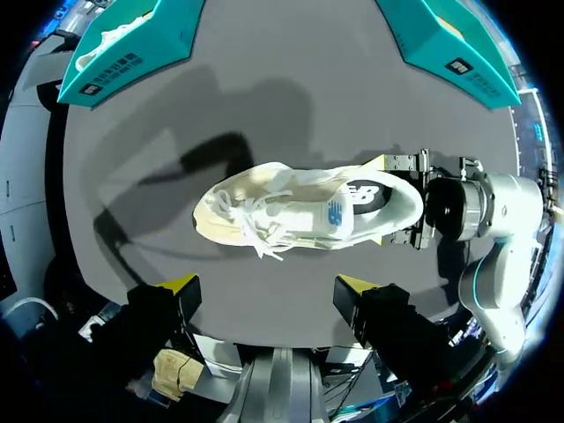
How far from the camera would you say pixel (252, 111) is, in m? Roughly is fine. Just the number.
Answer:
0.25
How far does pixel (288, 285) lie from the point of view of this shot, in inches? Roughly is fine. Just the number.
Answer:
12
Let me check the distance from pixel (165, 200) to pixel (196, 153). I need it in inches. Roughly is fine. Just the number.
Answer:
4
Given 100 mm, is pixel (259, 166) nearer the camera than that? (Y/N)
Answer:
N
